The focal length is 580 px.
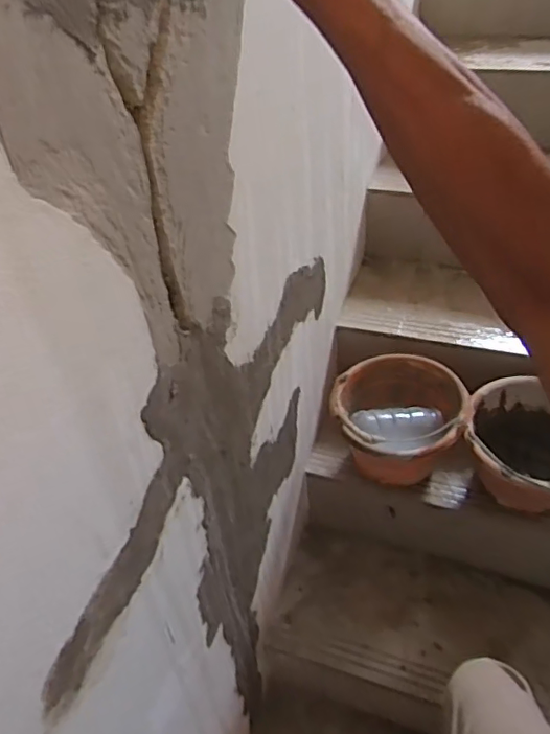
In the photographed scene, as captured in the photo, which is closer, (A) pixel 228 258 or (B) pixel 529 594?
(A) pixel 228 258

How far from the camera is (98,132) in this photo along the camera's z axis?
402 mm

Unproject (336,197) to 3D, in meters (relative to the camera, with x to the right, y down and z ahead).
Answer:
(0.110, -0.306, 1.050)

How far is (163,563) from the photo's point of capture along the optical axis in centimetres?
61.8

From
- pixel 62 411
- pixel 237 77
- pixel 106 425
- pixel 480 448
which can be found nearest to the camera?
pixel 62 411

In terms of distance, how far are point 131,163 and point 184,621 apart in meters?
0.534

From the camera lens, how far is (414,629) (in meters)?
1.057

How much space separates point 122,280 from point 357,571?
85.3 cm

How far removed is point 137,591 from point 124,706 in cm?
12.3

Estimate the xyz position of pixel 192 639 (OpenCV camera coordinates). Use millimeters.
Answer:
(-104, 347, 743)

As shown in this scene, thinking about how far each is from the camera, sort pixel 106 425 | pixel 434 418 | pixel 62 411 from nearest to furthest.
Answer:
pixel 62 411
pixel 106 425
pixel 434 418

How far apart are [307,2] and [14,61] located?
166 millimetres

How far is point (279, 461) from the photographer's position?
98.3cm

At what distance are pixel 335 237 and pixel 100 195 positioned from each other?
711 mm

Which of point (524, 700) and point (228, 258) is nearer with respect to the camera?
point (228, 258)

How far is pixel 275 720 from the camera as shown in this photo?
1122mm

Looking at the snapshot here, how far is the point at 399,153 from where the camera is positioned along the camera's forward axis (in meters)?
0.348

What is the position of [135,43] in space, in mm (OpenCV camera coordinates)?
(-101, -235, 423)

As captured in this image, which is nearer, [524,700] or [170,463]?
[170,463]

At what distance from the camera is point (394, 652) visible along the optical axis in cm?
103.6

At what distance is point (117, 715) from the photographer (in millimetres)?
574

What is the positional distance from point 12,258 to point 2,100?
0.087 meters

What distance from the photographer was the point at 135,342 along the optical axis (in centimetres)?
49.3
